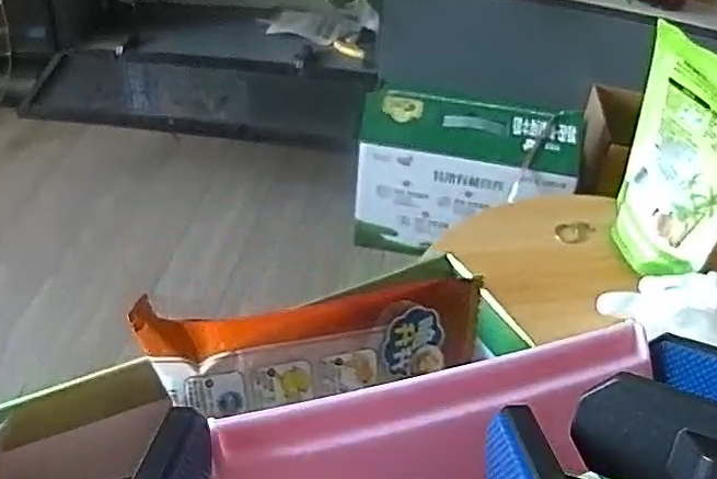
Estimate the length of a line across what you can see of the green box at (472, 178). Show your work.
True size ≈ 33.2 cm
Edges: (358, 165), (574, 190)
Apparent size = √((574 − 358)² + (190 − 165)²) = 217 px
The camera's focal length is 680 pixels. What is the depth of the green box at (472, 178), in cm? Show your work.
Distance = focal length × true size ÷ apparent size = 680 × 33.2 ÷ 217 = 104.0 cm
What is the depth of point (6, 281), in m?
1.036
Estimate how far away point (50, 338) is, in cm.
95.3
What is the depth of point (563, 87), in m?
1.140
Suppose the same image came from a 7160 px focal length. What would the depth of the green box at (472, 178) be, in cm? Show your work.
Distance = focal length × true size ÷ apparent size = 7160 × 33.2 ÷ 217 = 1095.4 cm
